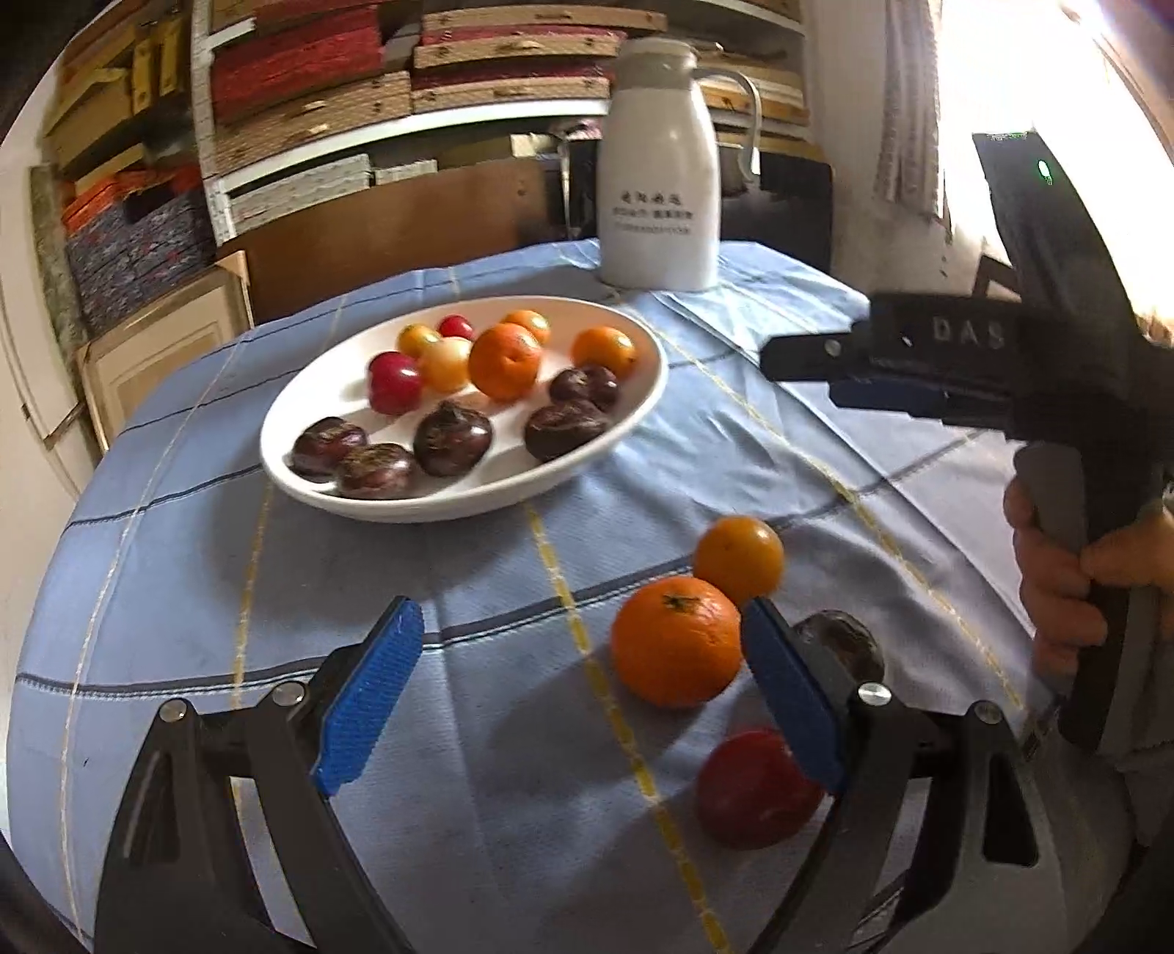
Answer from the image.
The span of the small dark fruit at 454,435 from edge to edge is 3.7 centimetres.
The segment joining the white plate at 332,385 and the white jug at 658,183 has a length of 35.9 centimetres.
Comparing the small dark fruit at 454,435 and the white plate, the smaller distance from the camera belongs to the small dark fruit.
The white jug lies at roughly 37.9 centimetres from the camera.
